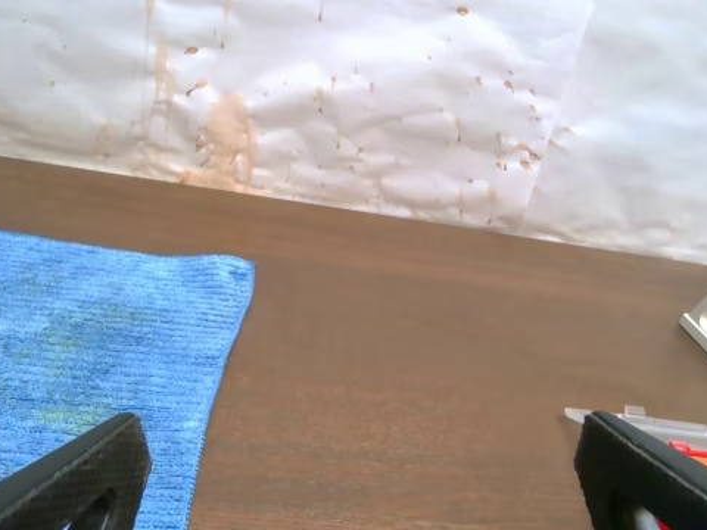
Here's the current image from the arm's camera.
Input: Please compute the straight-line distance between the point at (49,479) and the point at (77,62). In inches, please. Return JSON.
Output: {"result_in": 23.6}
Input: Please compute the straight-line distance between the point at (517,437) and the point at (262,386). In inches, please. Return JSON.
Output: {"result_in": 7.1}
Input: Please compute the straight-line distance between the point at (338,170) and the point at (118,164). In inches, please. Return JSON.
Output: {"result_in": 10.8}
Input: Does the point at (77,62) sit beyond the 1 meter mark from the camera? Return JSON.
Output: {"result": false}
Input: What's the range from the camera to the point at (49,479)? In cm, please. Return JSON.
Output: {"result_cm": 7.3}
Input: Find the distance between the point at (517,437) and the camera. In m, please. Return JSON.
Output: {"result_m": 0.333}
